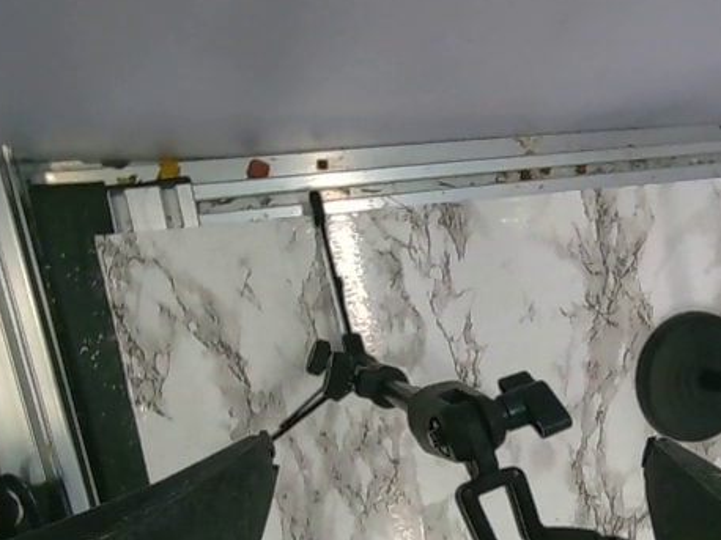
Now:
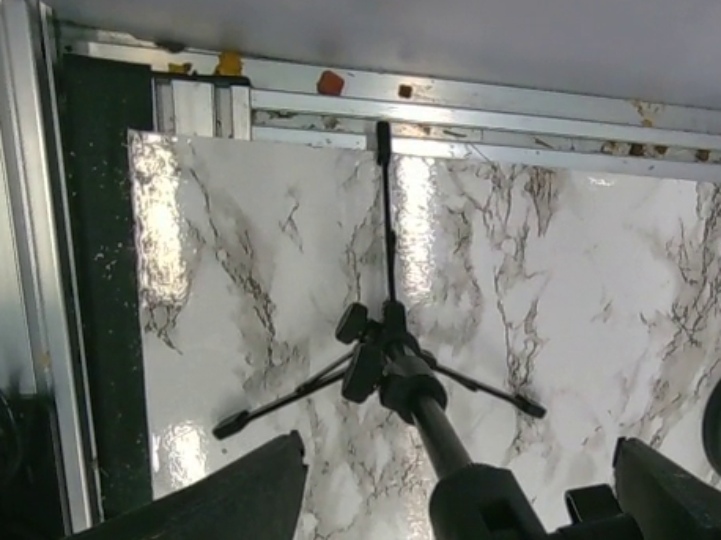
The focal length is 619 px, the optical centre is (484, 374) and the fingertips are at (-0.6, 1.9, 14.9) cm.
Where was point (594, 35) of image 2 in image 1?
[465, 90]
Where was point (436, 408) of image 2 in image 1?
[401, 384]
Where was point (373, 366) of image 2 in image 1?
[345, 371]
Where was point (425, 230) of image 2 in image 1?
[363, 273]
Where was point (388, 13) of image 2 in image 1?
[298, 103]
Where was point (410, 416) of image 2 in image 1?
[382, 397]
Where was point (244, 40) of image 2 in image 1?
[178, 147]
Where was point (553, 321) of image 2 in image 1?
[487, 329]
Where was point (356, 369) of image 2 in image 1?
[331, 379]
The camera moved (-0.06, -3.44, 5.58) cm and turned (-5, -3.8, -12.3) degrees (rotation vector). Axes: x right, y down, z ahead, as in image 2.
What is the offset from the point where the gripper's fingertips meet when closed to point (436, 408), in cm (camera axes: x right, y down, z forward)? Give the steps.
Same point in image 1: (401, 384)
Lens distortion: small
Without the rotation = (401, 384) rotated by (5, 3.8, 12.3) degrees = (448, 317)
Disparity in y = 317 - 408 = -91 px
Pixels from centre = 317 - 374 = -57 px
Depth = (focal length * move down - pixels from centre * move ahead) / disparity = (619 * (-3.44) - (-57) * 5.58) / (-91) = (-2129.36 - (-318.06)) / (-91) = -1811.3 / (-91) = 19.9 cm
Right of the camera = (x - centre x) * depth / focal length = (436 - 484) * 19.9 / 619 = -1.5 cm
Down from the camera = (y - centre y) * depth / focal length = (408 - 374) * 19.9 / 619 = 1.1 cm
Offset = (right, down, depth) - fingertips = (-1.5, 1.1, 19.9) - (-0.6, 1.9, 14.9) = (-0.9, -0.8, 5.0) cm
Would closing now pinch that exact spot? no
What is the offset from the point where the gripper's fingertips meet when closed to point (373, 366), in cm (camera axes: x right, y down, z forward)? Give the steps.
Same point in image 1: (345, 371)
Lens distortion: small
Without the rotation = (345, 371) rotated by (5, 3.8, 12.3) degrees = (396, 293)
Disparity in y = 293 - 366 = -73 px
Pixels from centre = 293 - 374 = -81 px
Depth = (focal length * move down - pixels from centre * move ahead) / disparity = (619 * (-3.44) - (-81) * 5.58) / (-73) = (-2129.36 - (-451.98)) / (-73) = -1677.38 / (-73) = 23.0 cm
Right of the camera = (x - centre x) * depth / focal length = (373 - 484) * 23.0 / 619 = -4.1 cm
Down from the camera = (y - centre y) * depth / focal length = (366 - 374) * 23.0 / 619 = -0.3 cm
Offset = (right, down, depth) - fingertips = (-4.1, -0.3, 23.0) - (-0.6, 1.9, 14.9) = (-3.5, -2.2, 8.1) cm
Would closing now pinch that exact spot? no
